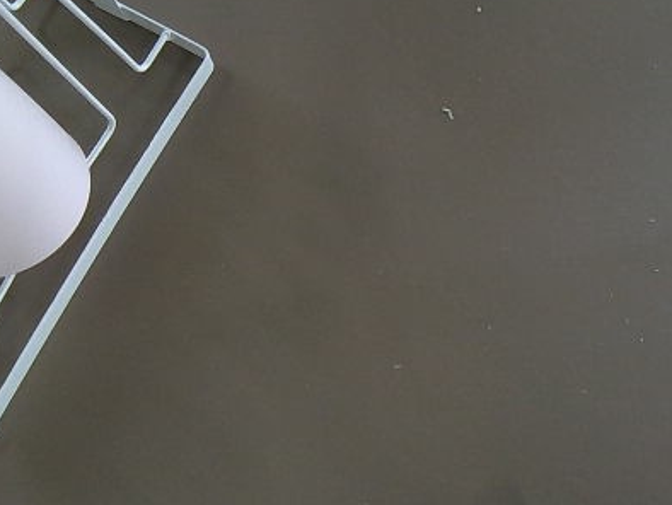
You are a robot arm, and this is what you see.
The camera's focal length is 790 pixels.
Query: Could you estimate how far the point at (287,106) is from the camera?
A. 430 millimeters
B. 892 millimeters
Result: A
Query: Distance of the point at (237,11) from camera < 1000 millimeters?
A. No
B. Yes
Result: B
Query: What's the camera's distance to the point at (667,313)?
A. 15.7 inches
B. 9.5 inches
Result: A
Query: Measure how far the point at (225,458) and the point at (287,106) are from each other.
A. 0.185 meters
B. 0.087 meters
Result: A
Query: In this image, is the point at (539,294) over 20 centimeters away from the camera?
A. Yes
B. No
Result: A
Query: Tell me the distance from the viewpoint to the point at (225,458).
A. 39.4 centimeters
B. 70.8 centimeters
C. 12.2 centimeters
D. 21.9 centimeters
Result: A
